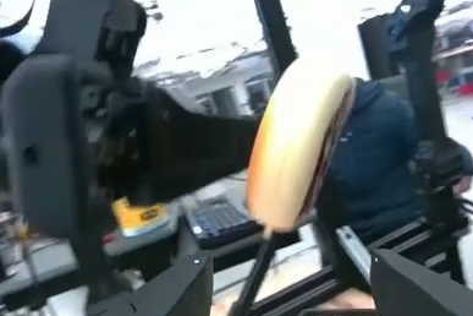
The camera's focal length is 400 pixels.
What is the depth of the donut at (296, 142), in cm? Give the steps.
True span: about 3.3 cm
Opposite edges: (256, 134), (329, 162)
Span in the image = sqrt((329 - 256)^2 + (162 - 134)^2) = 78 px
Depth = focal length * true span / span in the image = 400 * 3.3 / 78 = 16.9 cm
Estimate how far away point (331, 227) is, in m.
0.655
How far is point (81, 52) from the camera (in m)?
0.197
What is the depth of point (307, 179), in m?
0.164
